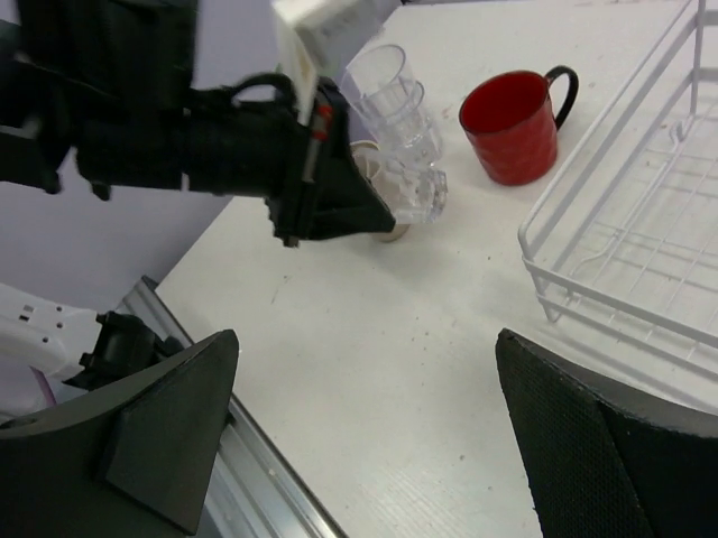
Q: What sign is the red mug near (x=527, y=122)'s horizontal offset from centre if leftward counts as positive, positive or negative?
A: negative
Q: Pushing it away from the image centre, which direction does the red mug near (x=527, y=122) go: left or right?
A: right
